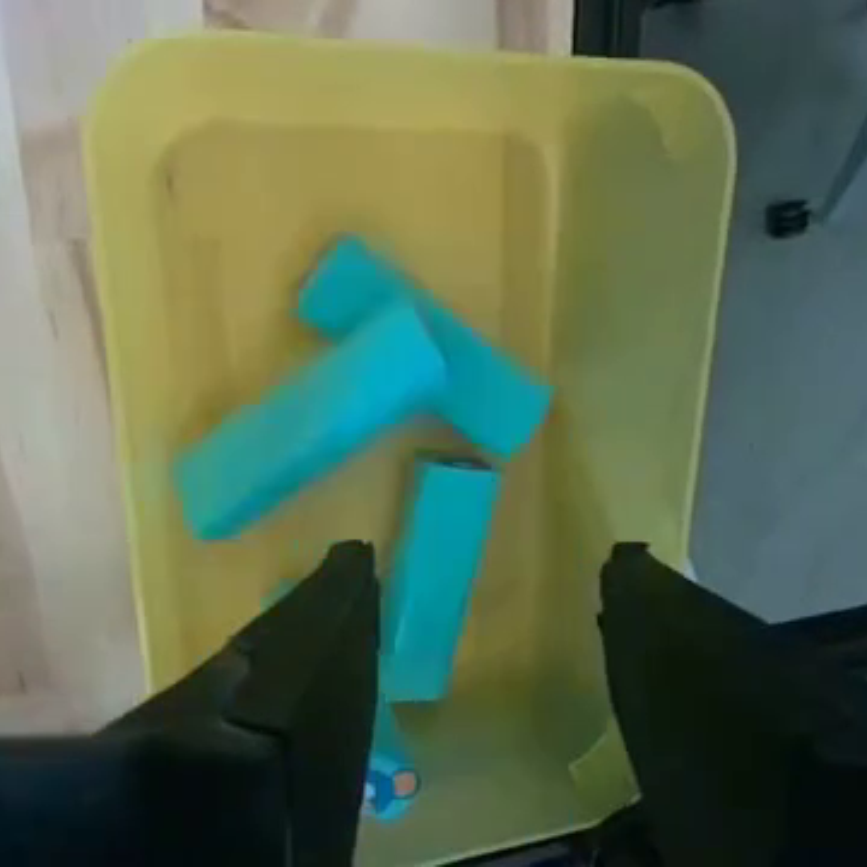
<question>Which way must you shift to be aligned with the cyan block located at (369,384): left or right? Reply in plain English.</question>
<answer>Left!</answer>
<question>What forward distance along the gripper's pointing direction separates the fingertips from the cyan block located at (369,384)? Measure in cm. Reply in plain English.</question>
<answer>Approximately 8 centimeters.</answer>
